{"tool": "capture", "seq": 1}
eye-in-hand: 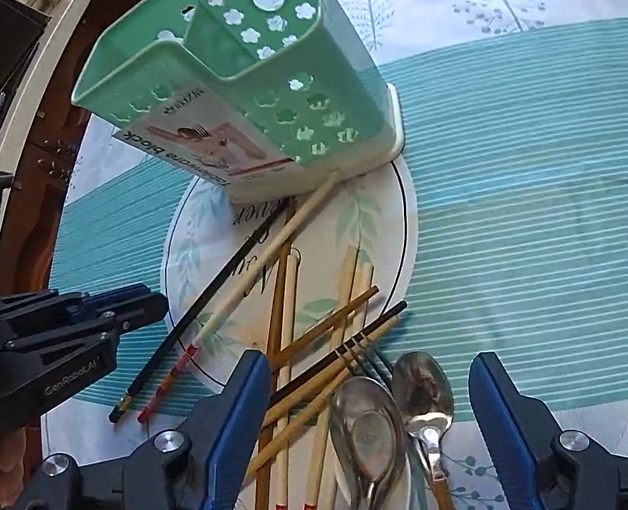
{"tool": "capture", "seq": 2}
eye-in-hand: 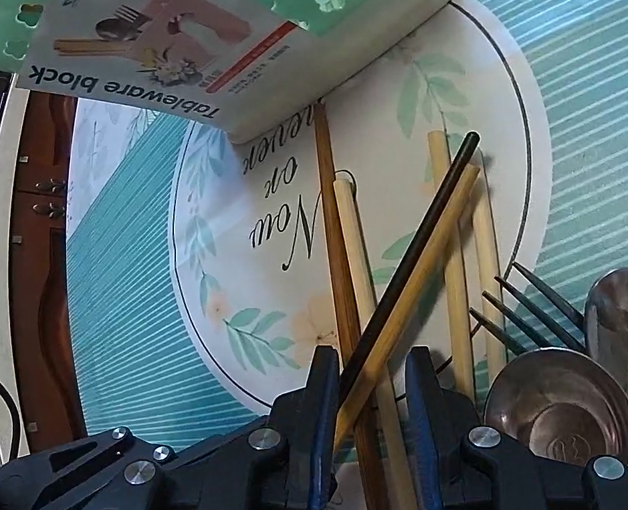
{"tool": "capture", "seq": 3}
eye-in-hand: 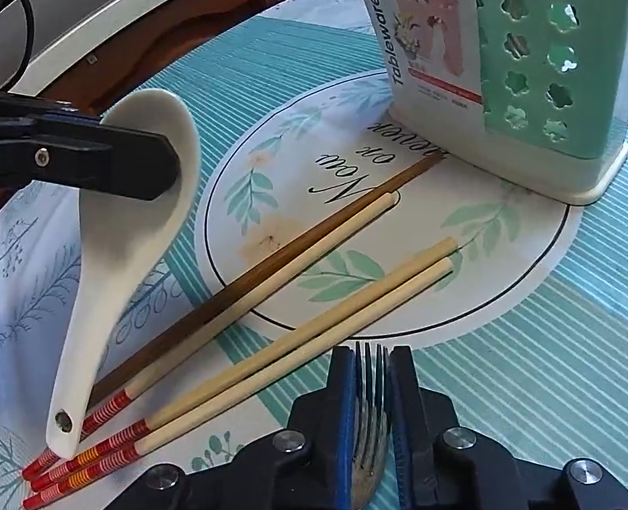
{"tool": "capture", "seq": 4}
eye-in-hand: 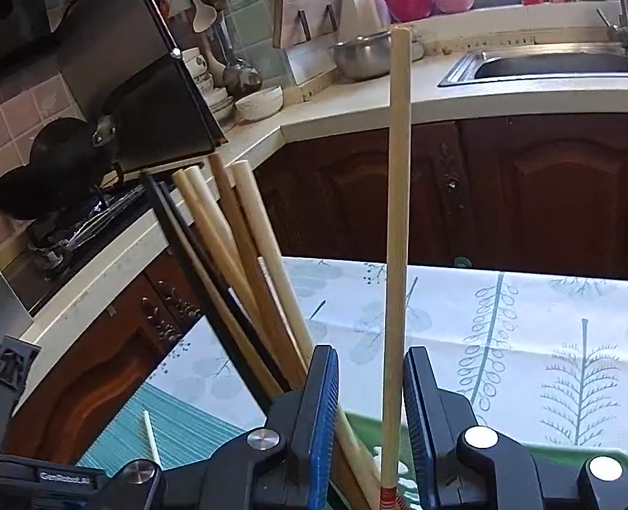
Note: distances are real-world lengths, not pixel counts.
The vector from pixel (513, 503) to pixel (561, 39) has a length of 117.2 centimetres.
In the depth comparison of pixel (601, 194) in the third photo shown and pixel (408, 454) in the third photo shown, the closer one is pixel (408, 454) in the third photo shown.
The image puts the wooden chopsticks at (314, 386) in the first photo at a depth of 21.9 centimetres.
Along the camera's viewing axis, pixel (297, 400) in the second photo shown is 9.9 centimetres out.
